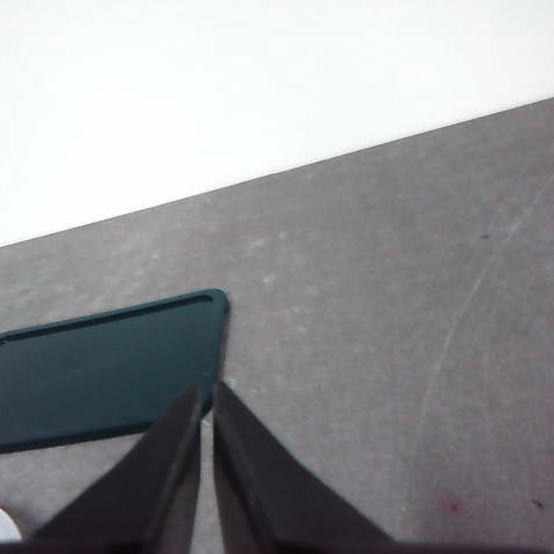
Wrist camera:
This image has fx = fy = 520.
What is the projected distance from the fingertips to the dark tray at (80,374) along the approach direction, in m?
The dark tray at (80,374): 0.282 m.
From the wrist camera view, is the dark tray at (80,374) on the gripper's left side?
yes
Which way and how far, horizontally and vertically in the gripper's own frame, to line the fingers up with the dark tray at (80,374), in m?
Move 0.107 m to the left and 0.169 m down.
